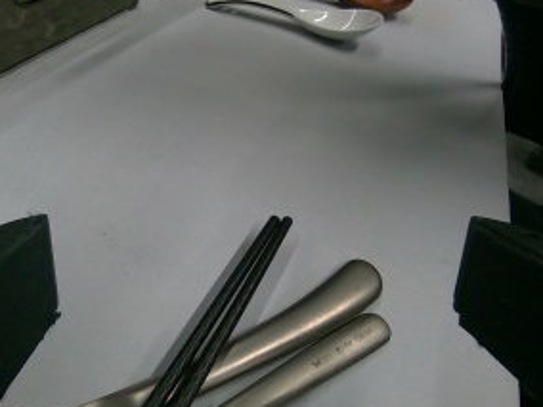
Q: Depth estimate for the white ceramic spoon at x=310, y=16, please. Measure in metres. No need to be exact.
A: 0.33 m
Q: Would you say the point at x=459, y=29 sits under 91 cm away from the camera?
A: yep
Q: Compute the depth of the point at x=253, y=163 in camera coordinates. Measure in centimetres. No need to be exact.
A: 21 cm
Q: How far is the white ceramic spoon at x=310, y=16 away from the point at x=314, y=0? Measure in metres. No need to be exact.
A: 0.06 m
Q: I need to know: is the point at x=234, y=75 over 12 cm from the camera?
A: yep
